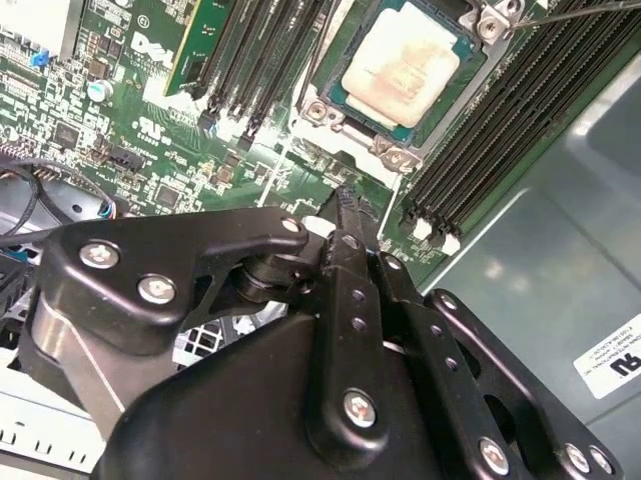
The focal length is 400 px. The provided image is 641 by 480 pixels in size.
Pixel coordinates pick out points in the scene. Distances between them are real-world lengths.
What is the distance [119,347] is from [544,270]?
17.5cm

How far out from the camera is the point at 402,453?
0.217 ft

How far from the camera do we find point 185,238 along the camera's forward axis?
0.281ft

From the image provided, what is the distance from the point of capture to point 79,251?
0.220ft

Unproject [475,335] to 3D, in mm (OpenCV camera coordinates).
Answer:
(43, 26, 108)

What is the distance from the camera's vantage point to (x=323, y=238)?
13.0 cm

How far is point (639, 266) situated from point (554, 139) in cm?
8.9

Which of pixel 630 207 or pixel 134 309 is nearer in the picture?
pixel 134 309

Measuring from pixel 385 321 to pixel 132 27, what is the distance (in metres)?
0.172

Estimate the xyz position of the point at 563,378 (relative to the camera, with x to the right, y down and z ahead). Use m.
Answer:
(0.092, 0.053, 0.147)

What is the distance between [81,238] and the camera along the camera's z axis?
7.0 centimetres

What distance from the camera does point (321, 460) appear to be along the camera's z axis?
0.190ft

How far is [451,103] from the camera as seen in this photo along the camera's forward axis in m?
0.194

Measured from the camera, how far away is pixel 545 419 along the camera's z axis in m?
0.088

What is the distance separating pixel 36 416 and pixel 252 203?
0.161m

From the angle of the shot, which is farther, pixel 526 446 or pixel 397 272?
pixel 397 272

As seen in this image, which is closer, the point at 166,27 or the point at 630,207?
the point at 630,207

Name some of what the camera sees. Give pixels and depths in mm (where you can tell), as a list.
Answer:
- thin wire lever (586, 11)
- cpu (401, 70): 179 mm
